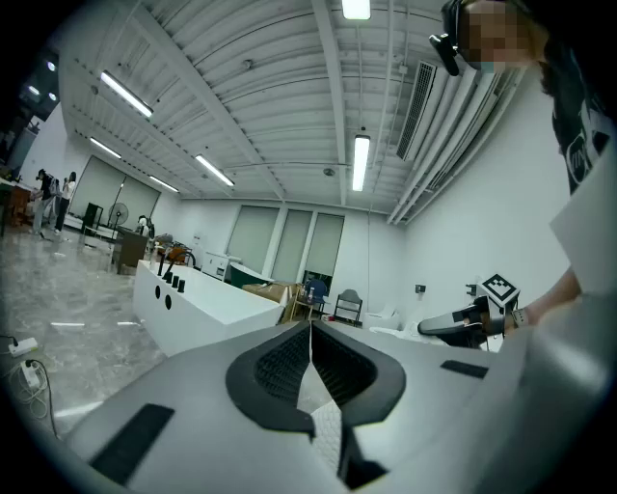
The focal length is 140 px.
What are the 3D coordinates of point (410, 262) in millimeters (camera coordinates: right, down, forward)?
(2224, 321, 2855)

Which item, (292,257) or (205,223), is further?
(205,223)

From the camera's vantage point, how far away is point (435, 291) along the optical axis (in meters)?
1.741

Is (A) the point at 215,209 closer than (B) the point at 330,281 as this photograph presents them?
No

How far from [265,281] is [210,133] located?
10.935 feet

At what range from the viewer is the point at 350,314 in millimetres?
3254

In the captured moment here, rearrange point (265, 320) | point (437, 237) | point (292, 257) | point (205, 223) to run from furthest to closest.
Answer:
point (205, 223)
point (292, 257)
point (437, 237)
point (265, 320)

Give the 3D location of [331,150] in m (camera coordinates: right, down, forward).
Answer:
(0.371, -1.697, 2.225)

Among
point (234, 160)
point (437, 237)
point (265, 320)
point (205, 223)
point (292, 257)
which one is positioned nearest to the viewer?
point (265, 320)

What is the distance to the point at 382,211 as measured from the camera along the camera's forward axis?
11.190 feet

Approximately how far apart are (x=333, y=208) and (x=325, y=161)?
1563 mm

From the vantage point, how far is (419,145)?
1427 mm

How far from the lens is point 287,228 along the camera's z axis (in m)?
4.269

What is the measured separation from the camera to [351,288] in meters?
3.442

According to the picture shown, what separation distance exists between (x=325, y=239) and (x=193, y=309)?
347.2cm

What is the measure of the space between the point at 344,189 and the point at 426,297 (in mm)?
2590

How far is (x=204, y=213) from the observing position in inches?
195.59

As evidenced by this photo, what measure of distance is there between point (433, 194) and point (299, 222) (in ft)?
10.895

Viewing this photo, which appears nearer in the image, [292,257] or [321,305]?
[321,305]

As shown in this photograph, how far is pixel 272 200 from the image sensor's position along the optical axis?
4.451 metres

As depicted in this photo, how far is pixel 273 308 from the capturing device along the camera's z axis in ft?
3.959

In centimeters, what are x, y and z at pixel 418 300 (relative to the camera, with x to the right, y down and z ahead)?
(192.1, 91.8, 214.0)

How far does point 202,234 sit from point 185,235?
4.014 ft
